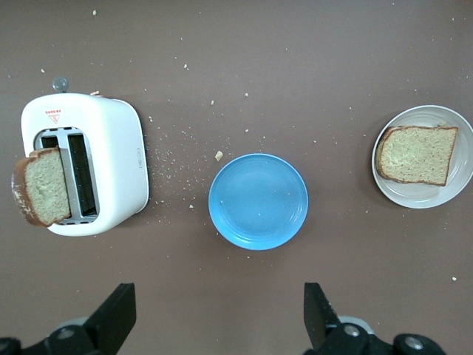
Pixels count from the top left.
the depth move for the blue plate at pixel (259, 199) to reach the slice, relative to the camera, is closer
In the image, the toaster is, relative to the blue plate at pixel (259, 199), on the left.
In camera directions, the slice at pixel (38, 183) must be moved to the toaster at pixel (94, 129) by 2in right, 3in up and 1in forward.
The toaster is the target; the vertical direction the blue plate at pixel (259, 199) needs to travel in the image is up.
